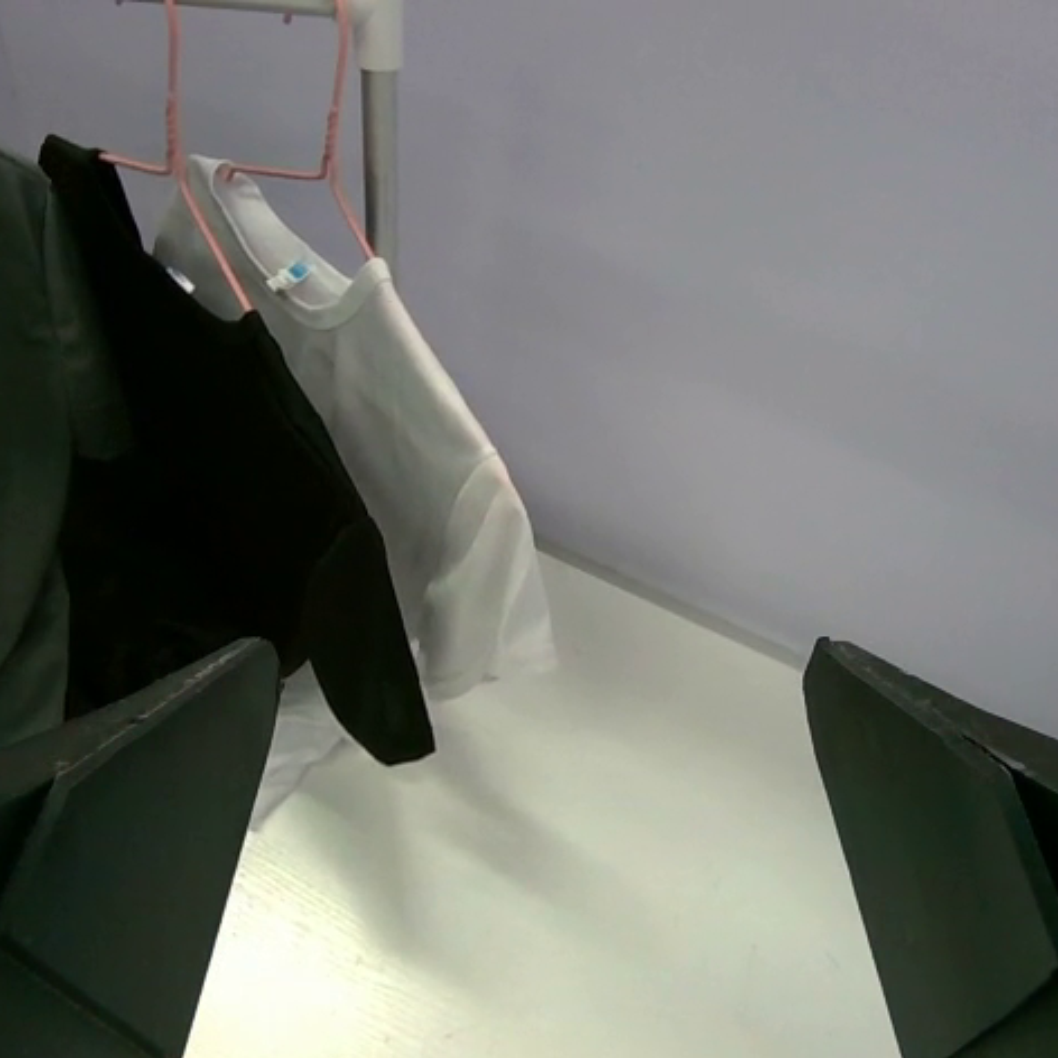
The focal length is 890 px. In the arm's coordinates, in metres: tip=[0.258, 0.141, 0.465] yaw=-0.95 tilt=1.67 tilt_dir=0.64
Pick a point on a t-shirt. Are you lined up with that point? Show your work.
T-shirt: pixel (234, 465)
Going straight down, the gripper lands: below the image
Gap right in the image ≈ -0.149 m
Gap up in the image ≈ 0.332 m
Image right, in the arm's axes = (cos(yaw), sin(yaw)) = (cos(-0.95), sin(-0.95)) = (0.582, -0.813)
Image up, in the arm's axes = (-sin(yaw), cos(yaw)) = (0.813, 0.582)
Move = gap right · image right + gap up · image up = -0.149 · (0.582, -0.813) + 0.332 · (0.813, 0.582) = (0.183, 0.314) m
Target = tip + move = (0.258, 0.141) + (0.183, 0.314) = (0.441, 0.455) m
Length of the move = √(0.183² + 0.314²) = 0.363 m
Lined up (within 0.02 m)? 0.363 ≥ 0.02, so no
